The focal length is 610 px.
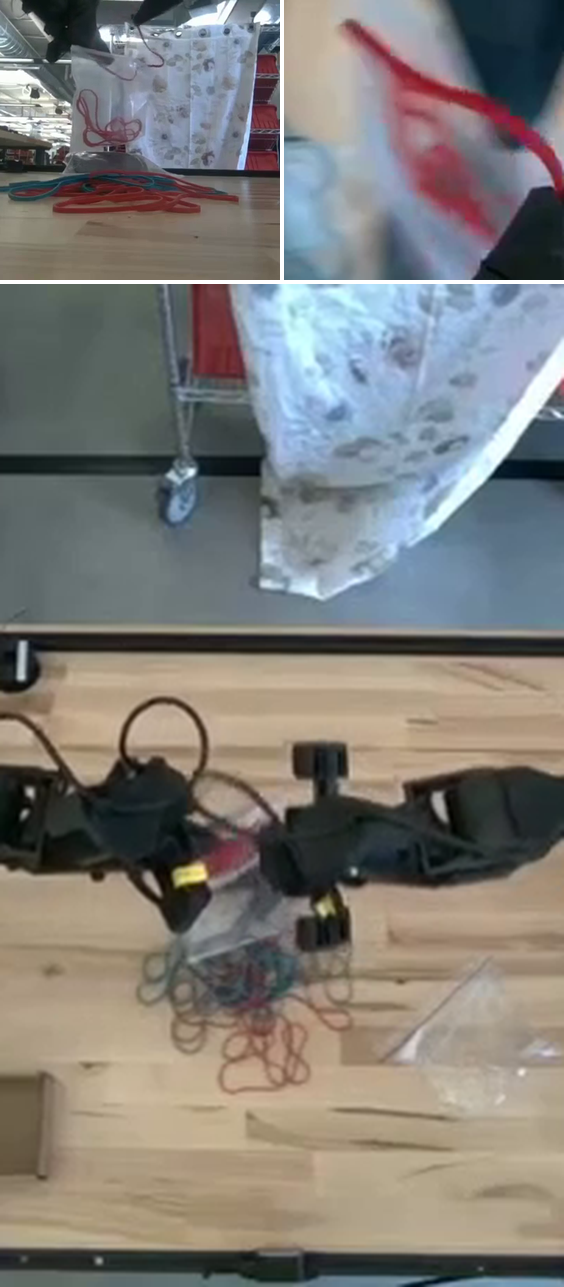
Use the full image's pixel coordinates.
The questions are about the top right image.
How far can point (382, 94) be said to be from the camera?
1.226ft

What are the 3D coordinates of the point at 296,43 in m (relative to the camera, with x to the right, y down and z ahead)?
(-0.073, -0.057, 0.369)

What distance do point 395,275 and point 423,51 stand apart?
144mm

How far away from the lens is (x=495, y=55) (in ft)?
0.518

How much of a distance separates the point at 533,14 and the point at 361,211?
22.0cm

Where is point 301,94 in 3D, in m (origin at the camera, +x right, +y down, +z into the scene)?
(-0.068, -0.026, 0.360)

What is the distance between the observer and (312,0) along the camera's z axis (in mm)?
382

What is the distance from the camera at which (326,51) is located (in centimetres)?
37.4

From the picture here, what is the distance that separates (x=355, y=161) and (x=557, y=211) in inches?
10.68

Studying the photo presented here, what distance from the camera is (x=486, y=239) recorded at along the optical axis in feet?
1.057

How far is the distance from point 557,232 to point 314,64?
0.990ft

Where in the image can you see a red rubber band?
(529, 135)

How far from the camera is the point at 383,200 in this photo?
0.353m

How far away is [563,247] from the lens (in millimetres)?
79

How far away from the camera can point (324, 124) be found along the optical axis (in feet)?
1.175
